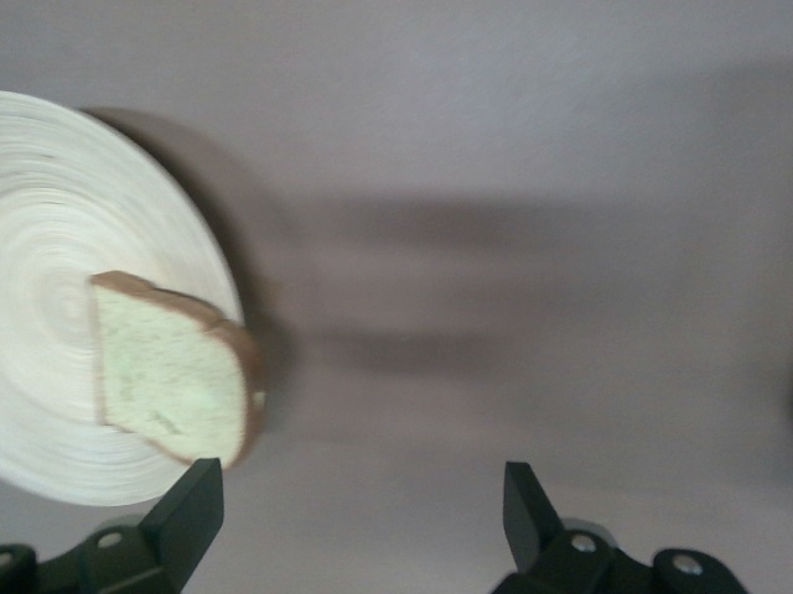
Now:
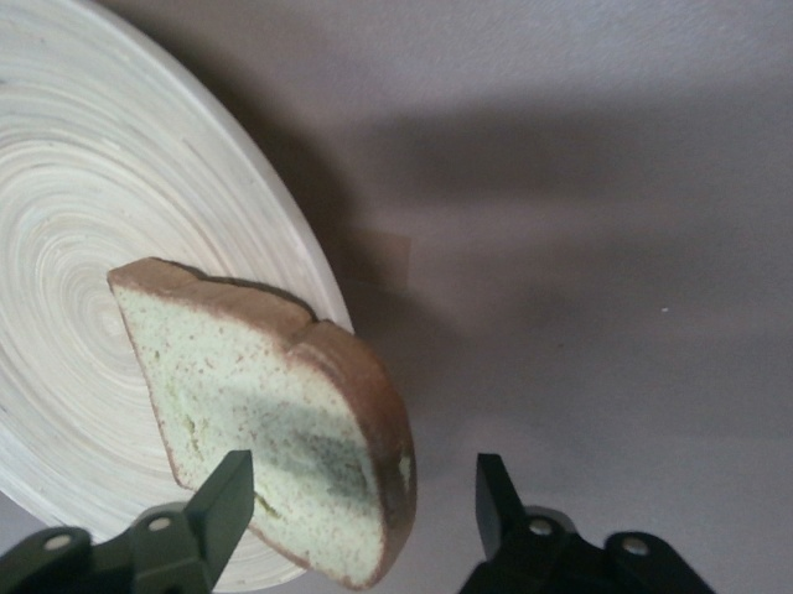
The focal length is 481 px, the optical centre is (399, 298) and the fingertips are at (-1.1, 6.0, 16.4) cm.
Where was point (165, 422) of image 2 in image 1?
[105, 377]
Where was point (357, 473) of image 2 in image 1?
[235, 399]
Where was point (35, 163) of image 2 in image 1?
[49, 201]
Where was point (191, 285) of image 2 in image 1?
[149, 291]
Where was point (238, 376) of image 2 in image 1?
[173, 344]
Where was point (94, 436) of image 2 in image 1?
[31, 390]
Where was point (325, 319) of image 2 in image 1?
[230, 319]
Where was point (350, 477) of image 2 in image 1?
[230, 401]
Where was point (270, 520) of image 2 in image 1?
[173, 434]
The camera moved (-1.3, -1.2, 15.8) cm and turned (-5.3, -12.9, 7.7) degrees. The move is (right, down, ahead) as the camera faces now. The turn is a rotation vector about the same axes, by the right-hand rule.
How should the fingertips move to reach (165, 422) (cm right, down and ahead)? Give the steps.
Match in image 1: (105, 377)
Lens distortion: small
With the camera's turn undone = (105, 377) rotated by (5.3, 12.9, -7.7) degrees = (249, 354)
Parallax in x = 249 - 165 = 84 px
Pixels from centre = 249 - 399 = -150 px
Depth = (focal length · move right - pixels from centre · move ahead) / parallax = (481 · (-1.3) - (-150) · 15.8) / 84 = (-625.3 - (-2370)) / 84 = 1744.7 / 84 = 20.8 cm
Right of the camera = (x - centre x) · depth / focal length = (165 - 399) · 20.8 / 481 = -10.1 cm
Down from the camera = (y - centre y) · depth / focal length = (422 - 298) · 20.8 / 481 = 5.4 cm
Offset = (right, down, depth) - fingertips = (-10.1, 5.4, 20.8) - (-1.1, 6.0, 16.4) = (-9.0, -0.6, 4.4) cm
Between the fingers? no
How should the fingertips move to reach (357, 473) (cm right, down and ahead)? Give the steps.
Match in image 1: (235, 399)
Lens distortion: small
With the camera's turn undone = (235, 399) rotated by (5.3, 12.9, -7.7) degrees = (361, 362)
Parallax in y = 362 - 473 = -111 px
Pixels from centre = 362 - 298 = 64 px
Depth = (focal length · move down - pixels from centre · move ahead) / parallax = (481 · (-1.2) - 64 · 15.8) / (-111) = (-577.2 - 1011.2) / (-111) = -1588.4 / (-111) = 14.3 cm
Right of the camera = (x - centre x) · depth / focal length = (357 - 399) · 14.3 / 481 = -1.2 cm
Down from the camera = (y - centre y) · depth / focal length = (473 - 298) · 14.3 / 481 = 5.2 cm
Offset = (right, down, depth) - fingertips = (-1.2, 5.2, 14.3) - (-1.1, 6.0, 16.4) = (-0.1, -0.8, -2.1) cm
Between the fingers? yes
